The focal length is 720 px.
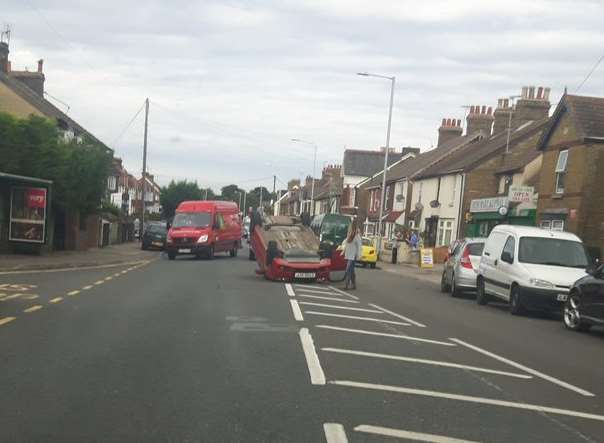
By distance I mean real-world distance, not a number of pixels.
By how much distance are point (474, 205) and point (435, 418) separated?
110ft

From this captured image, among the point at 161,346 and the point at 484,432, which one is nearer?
the point at 484,432

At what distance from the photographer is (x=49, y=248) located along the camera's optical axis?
99.6ft

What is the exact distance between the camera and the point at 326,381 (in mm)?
6992

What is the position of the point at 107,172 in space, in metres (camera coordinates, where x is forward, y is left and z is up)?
(30.14, 8.18, 2.06)

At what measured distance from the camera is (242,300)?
569 inches

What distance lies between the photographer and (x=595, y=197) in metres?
26.8

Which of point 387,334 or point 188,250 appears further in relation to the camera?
point 188,250

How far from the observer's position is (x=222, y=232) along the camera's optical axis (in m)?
34.0

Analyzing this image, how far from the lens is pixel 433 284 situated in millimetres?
25594

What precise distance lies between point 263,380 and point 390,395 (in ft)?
4.08

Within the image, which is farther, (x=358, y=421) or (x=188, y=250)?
(x=188, y=250)

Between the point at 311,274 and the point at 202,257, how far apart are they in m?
15.0

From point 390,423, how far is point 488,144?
4005 cm

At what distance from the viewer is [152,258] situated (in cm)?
3334

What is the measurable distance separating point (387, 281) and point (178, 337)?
615 inches

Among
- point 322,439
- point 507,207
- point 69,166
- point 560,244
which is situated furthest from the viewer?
point 507,207

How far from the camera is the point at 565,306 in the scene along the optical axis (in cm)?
1391

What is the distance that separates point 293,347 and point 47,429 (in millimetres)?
4051

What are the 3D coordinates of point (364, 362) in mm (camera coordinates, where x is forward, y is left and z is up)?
(8086, -705, -1590)

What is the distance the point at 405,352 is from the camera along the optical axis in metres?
8.92

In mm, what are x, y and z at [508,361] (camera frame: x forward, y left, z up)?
(8938, -2574, -1745)

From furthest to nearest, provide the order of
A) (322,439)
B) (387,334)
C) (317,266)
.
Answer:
(317,266) > (387,334) > (322,439)
